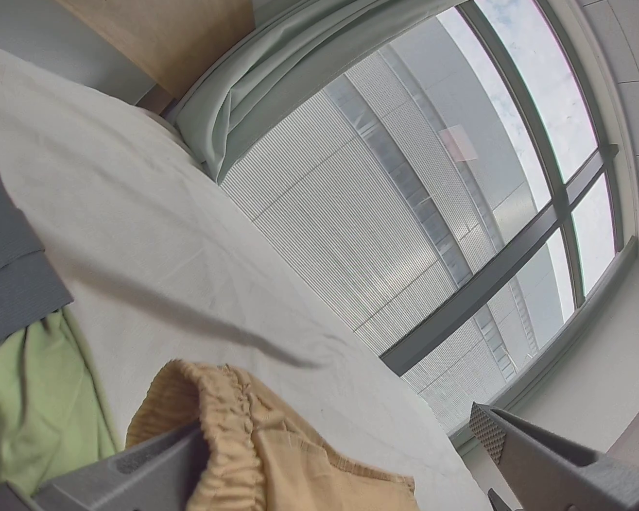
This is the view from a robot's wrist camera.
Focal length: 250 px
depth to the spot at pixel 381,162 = 108.3 centimeters.
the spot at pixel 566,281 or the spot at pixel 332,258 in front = The spot at pixel 332,258.
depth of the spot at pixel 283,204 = 104.8 centimeters.
